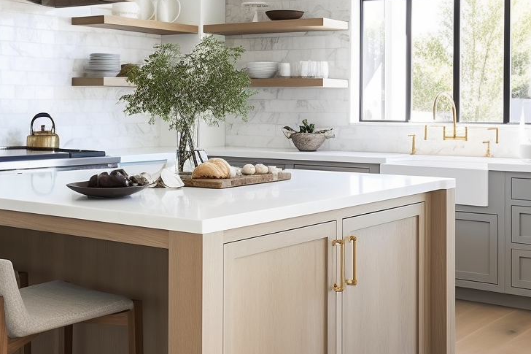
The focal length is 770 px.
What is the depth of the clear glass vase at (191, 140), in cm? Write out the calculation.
Edge pixels: (197, 116), (196, 166)
Real size: about 19.6 cm
Apparent size = sqrt((197 - 196)^2 + (166 - 116)^2) = 50 px
Distance from the camera = focal length * real size / apparent size = 770 * 19.6 / 50 = 301.8 cm
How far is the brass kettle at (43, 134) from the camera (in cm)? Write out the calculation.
Edge pixels: (42, 112), (43, 148)
Real size: about 23.5 cm
Apparent size = sqrt((43 - 42)^2 + (148 - 112)^2) = 36 px
Distance from the camera = focal length * real size / apparent size = 770 * 23.5 / 36 = 502.6 cm
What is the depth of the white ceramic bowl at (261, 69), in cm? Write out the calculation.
Edge pixels: (245, 69), (277, 69)
Real size: about 25.8 cm
Apparent size = 277 - 245 = 32 px
Distance from the camera = focal length * real size / apparent size = 770 * 25.8 / 32 = 620.8 cm
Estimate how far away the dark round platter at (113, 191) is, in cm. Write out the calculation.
Edge pixels: (66, 184), (146, 188)
Real size: about 24.7 cm
Apparent size = sqrt((146 - 66)^2 + (188 - 184)^2) = 80 px
Distance from the camera = focal length * real size / apparent size = 770 * 24.7 / 80 = 237.7 cm
